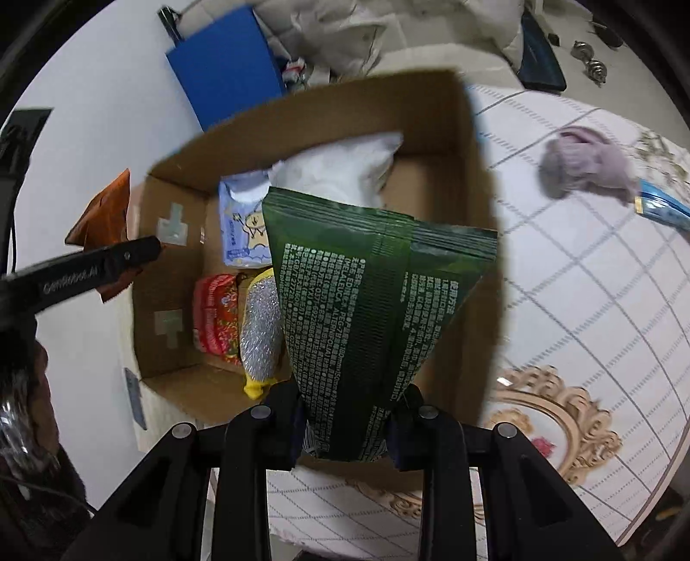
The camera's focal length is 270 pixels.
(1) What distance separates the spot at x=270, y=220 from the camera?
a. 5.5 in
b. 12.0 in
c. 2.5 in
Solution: c
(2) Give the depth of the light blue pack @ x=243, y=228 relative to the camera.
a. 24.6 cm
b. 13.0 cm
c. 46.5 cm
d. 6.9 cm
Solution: a
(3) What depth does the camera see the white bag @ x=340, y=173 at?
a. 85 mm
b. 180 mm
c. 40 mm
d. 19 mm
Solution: b
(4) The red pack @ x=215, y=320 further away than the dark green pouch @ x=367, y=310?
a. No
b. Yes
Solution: b
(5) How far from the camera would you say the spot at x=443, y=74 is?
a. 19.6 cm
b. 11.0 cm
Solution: b
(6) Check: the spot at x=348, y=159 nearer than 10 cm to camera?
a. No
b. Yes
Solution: a
